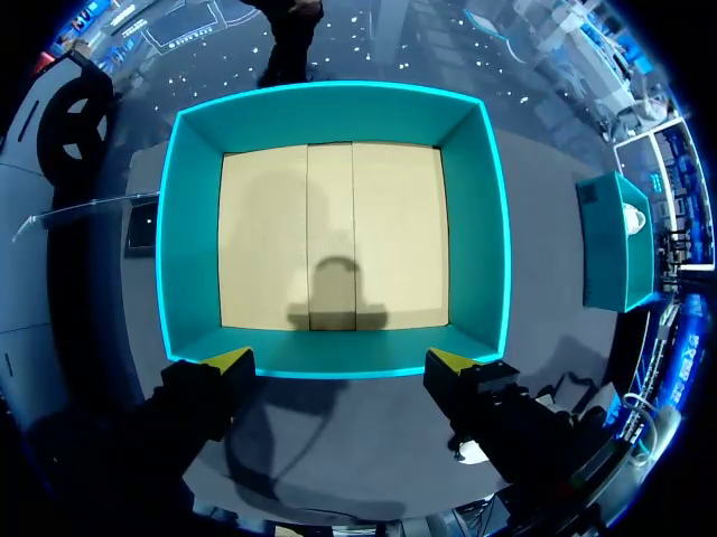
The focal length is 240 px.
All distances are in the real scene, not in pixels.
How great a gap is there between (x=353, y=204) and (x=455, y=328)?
0.235 metres

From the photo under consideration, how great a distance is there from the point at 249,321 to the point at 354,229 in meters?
0.209

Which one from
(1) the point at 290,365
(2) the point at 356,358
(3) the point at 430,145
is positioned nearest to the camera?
(1) the point at 290,365

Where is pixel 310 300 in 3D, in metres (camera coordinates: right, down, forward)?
(-0.057, 0.046, 0.333)

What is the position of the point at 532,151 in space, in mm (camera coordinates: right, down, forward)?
(385, -246, 345)

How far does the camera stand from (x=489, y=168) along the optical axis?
8.40 inches

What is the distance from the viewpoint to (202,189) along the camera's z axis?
0.889 feet

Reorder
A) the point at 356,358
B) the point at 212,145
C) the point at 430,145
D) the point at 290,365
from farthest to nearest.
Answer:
the point at 430,145, the point at 212,145, the point at 356,358, the point at 290,365

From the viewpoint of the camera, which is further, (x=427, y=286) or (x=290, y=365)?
(x=427, y=286)

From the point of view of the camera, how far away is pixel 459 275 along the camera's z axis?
30.7 cm

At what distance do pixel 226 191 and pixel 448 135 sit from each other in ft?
1.146

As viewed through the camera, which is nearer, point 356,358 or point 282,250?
point 356,358

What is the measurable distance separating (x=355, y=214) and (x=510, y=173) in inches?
12.08

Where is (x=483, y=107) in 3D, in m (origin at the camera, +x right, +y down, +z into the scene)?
(0.157, -0.189, 0.199)

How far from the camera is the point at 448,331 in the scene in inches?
11.97

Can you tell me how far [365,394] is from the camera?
342mm

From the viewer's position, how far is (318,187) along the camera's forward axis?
32.8 centimetres

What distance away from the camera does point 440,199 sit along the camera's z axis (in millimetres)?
336

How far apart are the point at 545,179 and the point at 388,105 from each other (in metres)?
0.382

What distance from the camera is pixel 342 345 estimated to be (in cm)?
27.5

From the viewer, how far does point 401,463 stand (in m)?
0.347

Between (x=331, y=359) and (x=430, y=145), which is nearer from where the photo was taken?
(x=331, y=359)

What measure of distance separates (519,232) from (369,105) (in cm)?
33.0
